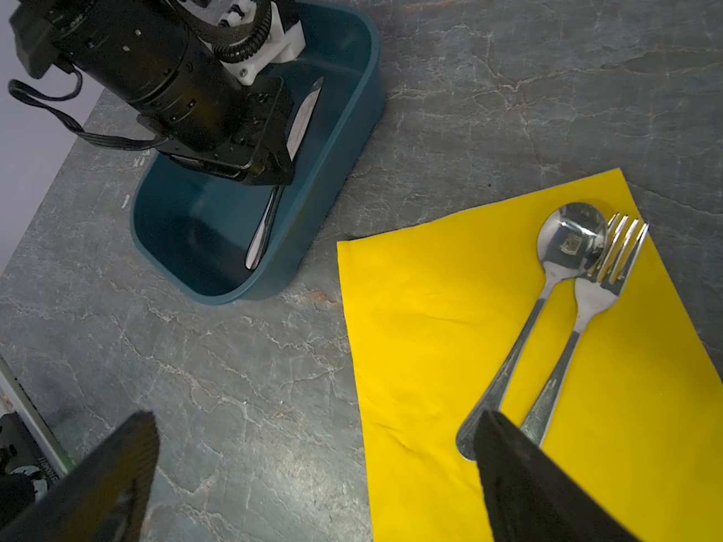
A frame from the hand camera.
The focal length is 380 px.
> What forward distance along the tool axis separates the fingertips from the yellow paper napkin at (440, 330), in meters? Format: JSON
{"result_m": 0.136}
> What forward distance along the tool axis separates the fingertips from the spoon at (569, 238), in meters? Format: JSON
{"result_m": 0.135}
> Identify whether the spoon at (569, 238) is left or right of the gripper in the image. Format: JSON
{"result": "right"}
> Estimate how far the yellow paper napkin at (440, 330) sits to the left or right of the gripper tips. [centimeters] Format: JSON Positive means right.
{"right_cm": 9.0}
